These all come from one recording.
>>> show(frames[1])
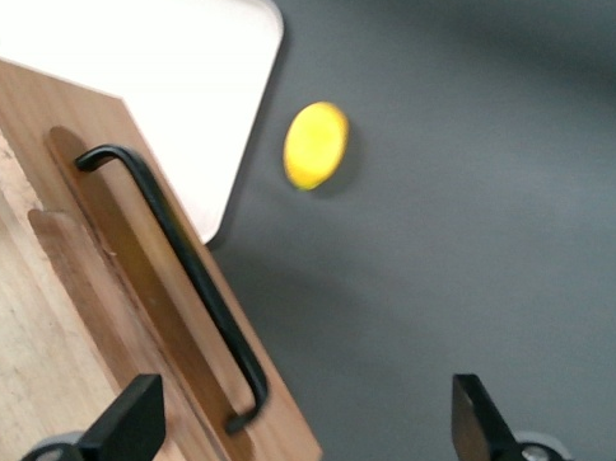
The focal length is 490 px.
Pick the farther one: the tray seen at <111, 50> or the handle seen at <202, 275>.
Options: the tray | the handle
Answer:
the tray
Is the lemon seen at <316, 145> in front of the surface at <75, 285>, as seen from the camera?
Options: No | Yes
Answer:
No
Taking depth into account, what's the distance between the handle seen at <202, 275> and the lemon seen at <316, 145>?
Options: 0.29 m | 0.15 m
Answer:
0.29 m
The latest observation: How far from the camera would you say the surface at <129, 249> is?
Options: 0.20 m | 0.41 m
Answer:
0.20 m
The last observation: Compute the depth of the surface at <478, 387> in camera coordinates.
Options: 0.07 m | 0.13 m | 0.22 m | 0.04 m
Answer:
0.13 m
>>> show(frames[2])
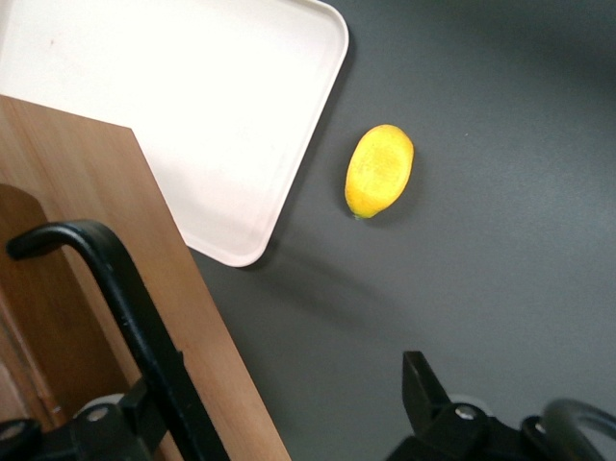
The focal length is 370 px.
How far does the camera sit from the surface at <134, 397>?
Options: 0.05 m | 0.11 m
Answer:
0.11 m
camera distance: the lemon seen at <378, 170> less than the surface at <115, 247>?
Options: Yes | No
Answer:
No
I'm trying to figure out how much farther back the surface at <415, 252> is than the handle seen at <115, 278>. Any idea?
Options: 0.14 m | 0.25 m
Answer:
0.25 m
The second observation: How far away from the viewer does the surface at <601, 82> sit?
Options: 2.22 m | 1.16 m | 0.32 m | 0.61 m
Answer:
0.32 m
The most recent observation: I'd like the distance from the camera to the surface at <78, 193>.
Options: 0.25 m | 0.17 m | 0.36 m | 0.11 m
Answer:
0.17 m
